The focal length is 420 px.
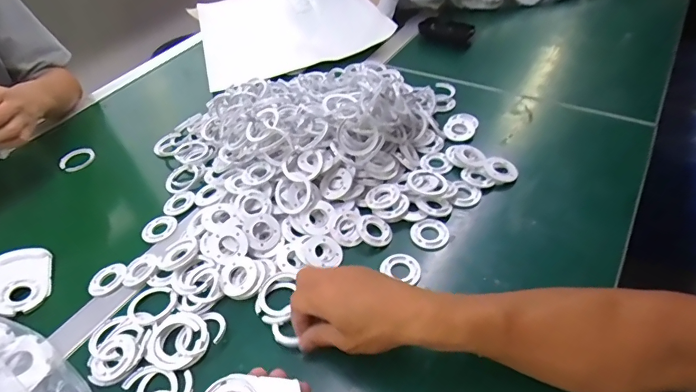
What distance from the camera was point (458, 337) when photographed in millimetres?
331

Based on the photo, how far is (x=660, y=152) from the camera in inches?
46.94

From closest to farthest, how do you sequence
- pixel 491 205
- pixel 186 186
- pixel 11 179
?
pixel 491 205 < pixel 186 186 < pixel 11 179

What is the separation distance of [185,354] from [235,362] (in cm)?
5.0

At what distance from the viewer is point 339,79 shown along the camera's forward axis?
726mm

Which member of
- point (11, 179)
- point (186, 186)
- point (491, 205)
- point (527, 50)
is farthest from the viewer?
point (527, 50)

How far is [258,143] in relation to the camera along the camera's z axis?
51.9cm

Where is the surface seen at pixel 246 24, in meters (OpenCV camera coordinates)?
(-0.259, -0.436, 1.064)

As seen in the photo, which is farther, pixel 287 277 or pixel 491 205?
pixel 491 205

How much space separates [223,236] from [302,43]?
688mm

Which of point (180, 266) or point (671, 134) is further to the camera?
point (671, 134)

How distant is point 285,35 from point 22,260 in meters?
0.75

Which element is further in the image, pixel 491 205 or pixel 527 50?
pixel 527 50

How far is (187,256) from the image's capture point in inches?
19.09

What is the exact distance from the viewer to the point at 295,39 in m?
1.03

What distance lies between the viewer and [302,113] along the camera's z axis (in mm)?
542

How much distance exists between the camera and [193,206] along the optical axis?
0.57m

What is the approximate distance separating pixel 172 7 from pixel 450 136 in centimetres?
213.5

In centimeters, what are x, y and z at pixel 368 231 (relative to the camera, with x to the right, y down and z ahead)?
(2.5, 4.3, 50.7)

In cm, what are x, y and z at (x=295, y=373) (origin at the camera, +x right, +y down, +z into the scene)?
(-5.0, 17.0, 40.1)

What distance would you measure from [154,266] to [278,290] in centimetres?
15.2

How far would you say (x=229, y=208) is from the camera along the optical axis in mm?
511

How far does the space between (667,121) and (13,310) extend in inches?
58.71
